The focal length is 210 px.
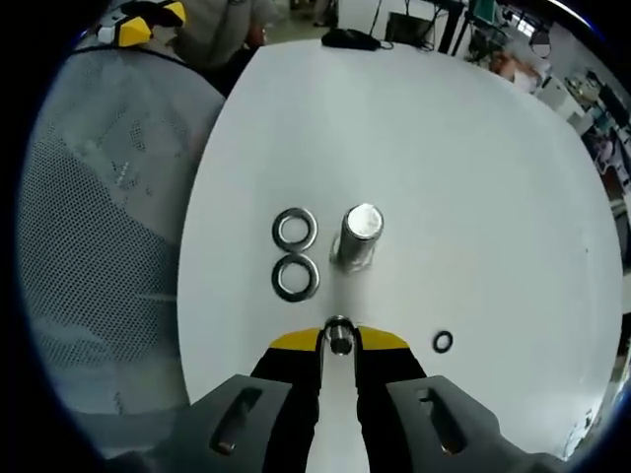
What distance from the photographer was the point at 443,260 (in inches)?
6.11

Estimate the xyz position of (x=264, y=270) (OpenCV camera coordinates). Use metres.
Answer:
(-0.051, 0.027, 0.155)

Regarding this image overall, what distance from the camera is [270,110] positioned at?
0.212 m

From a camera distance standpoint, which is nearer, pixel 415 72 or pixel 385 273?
pixel 385 273

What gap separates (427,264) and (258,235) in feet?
0.457

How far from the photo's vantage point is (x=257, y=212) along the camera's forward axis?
0.170 m

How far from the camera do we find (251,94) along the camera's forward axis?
0.748 ft

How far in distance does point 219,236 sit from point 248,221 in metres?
0.031

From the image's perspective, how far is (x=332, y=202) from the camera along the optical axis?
17.2 cm

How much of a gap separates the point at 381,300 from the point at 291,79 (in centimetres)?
30.4

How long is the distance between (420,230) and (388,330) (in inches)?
3.36

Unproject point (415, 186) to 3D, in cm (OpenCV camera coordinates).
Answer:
(7.9, -4.5, 17.6)

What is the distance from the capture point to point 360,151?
0.189 meters

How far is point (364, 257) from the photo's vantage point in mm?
130

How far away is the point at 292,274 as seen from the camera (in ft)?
0.505

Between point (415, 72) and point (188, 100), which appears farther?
point (415, 72)

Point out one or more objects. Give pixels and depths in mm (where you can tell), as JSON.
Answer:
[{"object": "small dark ring", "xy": [443, 342]}, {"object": "white worktop", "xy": [473, 177], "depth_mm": 181}, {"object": "washer", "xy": [339, 336]}]

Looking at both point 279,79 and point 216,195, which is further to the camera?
point 279,79
